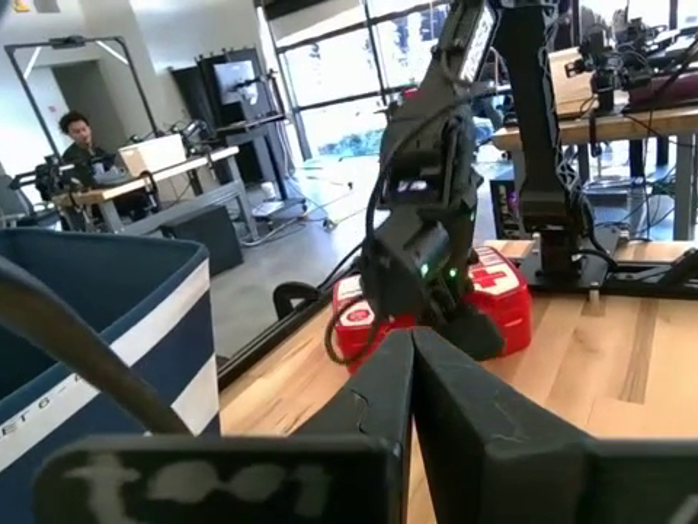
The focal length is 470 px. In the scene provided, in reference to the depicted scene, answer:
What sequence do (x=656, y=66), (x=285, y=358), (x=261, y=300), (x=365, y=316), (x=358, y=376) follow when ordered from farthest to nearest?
(x=261, y=300)
(x=656, y=66)
(x=285, y=358)
(x=365, y=316)
(x=358, y=376)

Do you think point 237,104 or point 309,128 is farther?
point 309,128

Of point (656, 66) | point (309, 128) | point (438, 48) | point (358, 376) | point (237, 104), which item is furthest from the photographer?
point (309, 128)

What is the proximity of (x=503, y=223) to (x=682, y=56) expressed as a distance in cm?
123.2

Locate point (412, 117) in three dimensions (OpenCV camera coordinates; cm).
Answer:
(5.6, -12.7, 41.3)

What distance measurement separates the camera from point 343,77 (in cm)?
517.8

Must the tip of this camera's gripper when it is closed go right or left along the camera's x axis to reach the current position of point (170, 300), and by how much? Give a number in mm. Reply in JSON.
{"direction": "left", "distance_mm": 153}

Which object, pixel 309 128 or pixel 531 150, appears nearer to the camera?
pixel 531 150

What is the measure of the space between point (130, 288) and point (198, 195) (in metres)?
3.579

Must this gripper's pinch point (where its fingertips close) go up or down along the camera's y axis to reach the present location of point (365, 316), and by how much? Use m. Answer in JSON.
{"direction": "down", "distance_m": 0.049}

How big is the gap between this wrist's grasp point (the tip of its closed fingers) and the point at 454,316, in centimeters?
38.8

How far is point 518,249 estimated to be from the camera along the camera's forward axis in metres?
0.861

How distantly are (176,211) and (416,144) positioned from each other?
11.482 ft

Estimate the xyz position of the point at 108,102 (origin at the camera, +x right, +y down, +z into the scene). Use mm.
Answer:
(-2239, -1484, 4483)

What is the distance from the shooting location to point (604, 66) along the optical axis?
67.26 inches

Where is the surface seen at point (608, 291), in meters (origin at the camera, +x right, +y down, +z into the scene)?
(0.377, 0.043, 0.663)

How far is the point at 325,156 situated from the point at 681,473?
5.590m

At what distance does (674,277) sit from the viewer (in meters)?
0.619

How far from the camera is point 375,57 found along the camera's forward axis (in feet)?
16.279

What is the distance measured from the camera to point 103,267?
0.471m

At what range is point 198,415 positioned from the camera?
1.477 feet

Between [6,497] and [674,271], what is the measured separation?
0.732 metres

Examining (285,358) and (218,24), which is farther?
(218,24)

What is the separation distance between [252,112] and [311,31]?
1268mm

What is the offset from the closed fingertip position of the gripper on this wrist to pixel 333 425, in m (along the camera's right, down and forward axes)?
(-0.017, 0.001, -0.046)

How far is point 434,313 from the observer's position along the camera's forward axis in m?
0.478

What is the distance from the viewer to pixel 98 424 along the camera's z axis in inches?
12.79
